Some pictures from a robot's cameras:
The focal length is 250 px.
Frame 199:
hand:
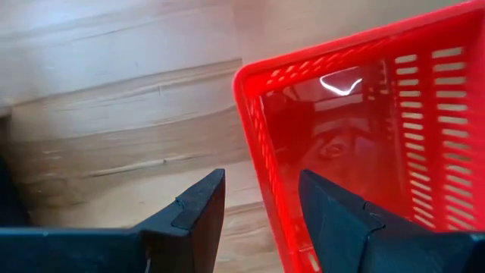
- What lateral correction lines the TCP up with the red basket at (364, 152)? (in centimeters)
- right by 7.3 centimeters
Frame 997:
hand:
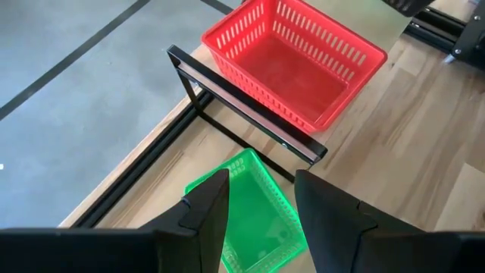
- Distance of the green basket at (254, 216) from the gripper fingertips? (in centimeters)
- around 28.3 centimeters
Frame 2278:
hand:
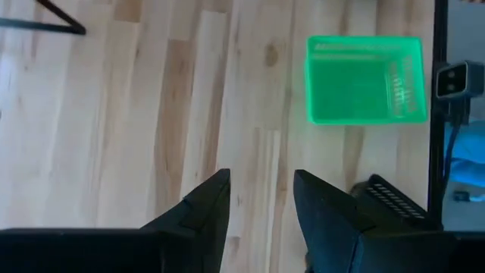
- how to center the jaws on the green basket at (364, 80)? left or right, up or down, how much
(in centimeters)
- right by 16.8 centimeters; up by 1.4 centimeters
